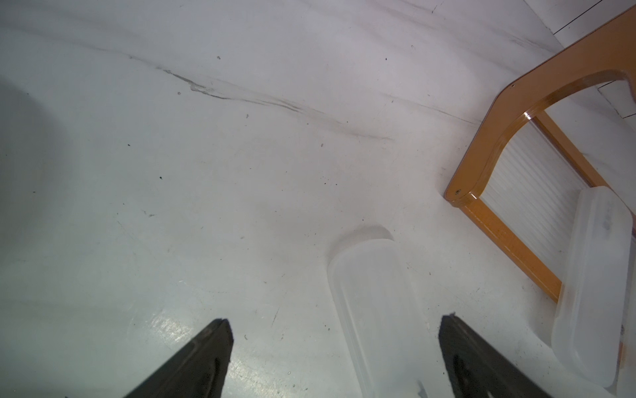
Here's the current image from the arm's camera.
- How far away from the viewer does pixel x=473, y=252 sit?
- 25.3 centimeters
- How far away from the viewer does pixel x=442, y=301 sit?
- 23.4 centimeters
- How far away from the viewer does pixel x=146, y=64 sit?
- 18.2 centimeters
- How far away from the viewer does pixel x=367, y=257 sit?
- 21.6 centimeters
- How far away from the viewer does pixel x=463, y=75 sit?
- 28.1 centimeters
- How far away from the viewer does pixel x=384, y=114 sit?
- 24.0 centimeters
